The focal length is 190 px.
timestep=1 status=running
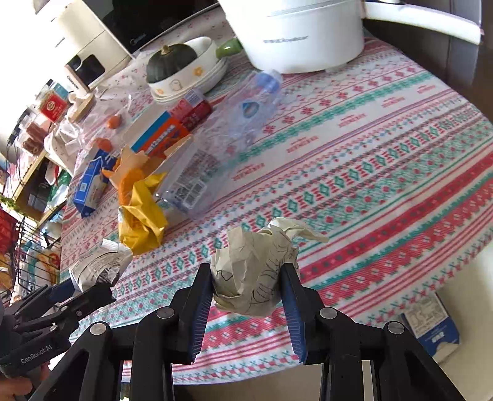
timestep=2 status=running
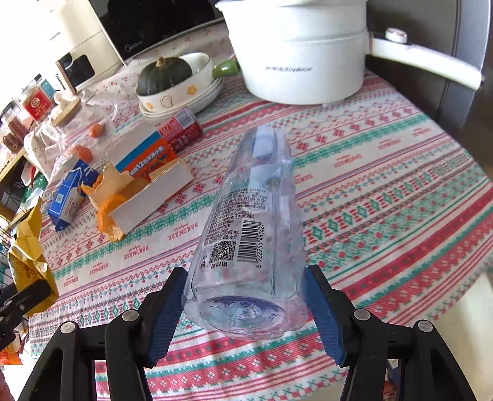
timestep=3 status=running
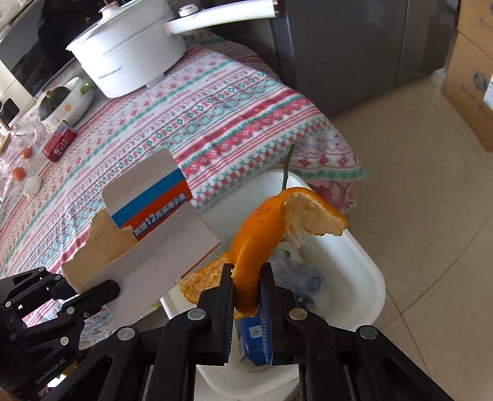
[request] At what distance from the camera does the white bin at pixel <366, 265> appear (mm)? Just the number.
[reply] 152
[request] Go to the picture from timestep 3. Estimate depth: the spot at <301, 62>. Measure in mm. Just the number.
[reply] 324
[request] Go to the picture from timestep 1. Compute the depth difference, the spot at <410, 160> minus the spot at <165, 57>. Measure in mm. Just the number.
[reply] -107
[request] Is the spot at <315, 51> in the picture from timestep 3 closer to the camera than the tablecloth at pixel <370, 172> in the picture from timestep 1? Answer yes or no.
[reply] No
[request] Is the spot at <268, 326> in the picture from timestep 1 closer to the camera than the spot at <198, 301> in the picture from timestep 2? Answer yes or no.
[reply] No
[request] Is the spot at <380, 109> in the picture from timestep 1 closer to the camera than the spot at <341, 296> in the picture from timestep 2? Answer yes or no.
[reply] No
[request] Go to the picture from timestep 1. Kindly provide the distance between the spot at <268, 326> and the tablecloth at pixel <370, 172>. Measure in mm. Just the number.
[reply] 159
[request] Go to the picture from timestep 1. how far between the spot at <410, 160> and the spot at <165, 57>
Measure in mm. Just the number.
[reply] 360
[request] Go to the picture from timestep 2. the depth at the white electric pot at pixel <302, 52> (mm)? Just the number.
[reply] 178
